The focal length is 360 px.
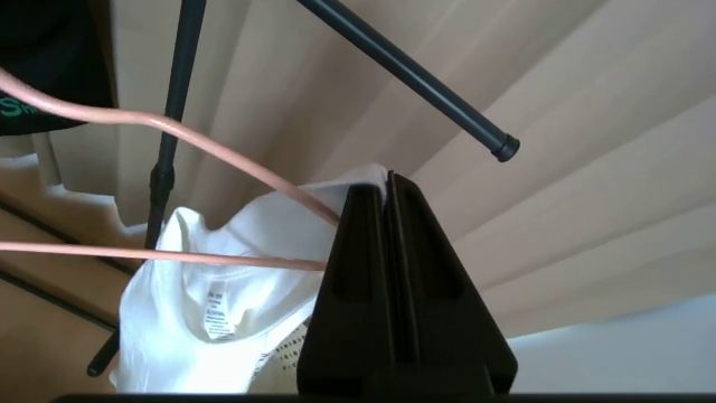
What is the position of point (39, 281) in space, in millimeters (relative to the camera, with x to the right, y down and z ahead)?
(-856, 218, 962)

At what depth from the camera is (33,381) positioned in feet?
2.873

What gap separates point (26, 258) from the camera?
969 mm

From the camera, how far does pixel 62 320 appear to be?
37.58 inches

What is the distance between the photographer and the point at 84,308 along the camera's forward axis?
0.986 m

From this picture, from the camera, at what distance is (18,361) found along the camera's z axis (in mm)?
879

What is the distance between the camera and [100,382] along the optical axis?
0.939 m

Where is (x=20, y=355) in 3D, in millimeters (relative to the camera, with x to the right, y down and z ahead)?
(-834, 385, 884)

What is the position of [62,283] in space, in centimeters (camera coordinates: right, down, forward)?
(-81.3, 22.9, 98.4)

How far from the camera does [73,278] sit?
100.3 cm

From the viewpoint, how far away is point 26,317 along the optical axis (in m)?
0.921

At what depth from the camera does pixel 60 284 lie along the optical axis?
981 millimetres
